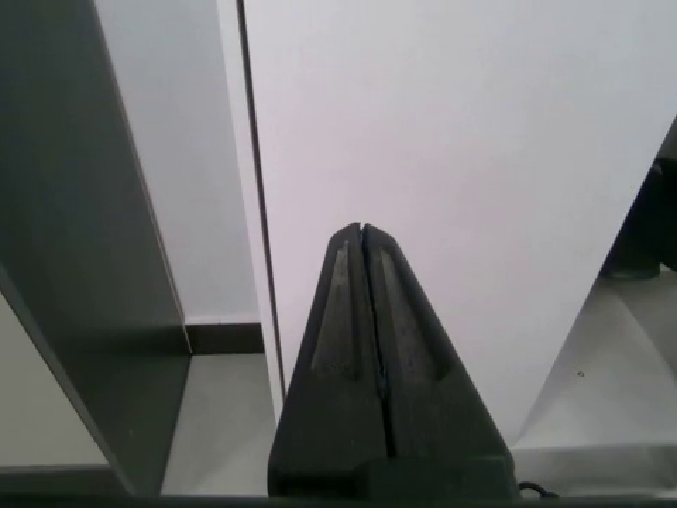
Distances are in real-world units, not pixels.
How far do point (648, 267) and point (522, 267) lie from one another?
6.14 inches

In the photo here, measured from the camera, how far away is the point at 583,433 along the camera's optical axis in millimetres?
519

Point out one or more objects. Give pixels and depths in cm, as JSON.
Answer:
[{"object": "black slippers", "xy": [672, 225], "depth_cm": 43.6}]

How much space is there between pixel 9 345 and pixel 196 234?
0.282m

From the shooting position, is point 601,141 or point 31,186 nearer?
point 601,141

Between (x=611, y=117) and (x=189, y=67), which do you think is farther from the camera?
(x=189, y=67)

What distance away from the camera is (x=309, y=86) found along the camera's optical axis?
9.16 inches

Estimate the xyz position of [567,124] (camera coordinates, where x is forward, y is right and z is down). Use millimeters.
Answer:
(258, 124, -70)

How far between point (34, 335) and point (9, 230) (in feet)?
0.271

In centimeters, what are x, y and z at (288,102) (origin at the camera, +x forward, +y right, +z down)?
(23.7, -2.6, -7.7)

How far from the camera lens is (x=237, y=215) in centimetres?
58.6

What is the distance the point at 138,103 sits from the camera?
1.635ft

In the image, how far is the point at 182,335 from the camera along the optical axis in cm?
69.4

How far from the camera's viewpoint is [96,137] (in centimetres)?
43.8

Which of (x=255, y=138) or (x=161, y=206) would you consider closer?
(x=255, y=138)

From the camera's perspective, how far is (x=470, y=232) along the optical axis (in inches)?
11.88

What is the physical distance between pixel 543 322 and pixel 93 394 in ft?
1.303

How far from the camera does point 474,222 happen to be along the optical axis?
297mm
